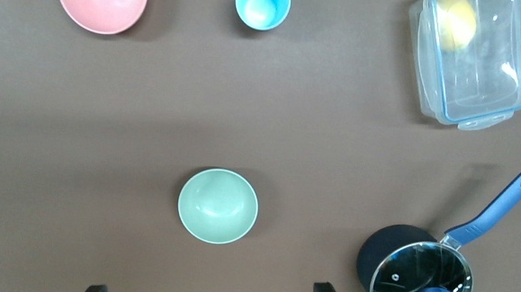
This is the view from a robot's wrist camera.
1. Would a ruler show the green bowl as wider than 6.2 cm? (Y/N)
Y.
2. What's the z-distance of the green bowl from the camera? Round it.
Approx. 64 cm.
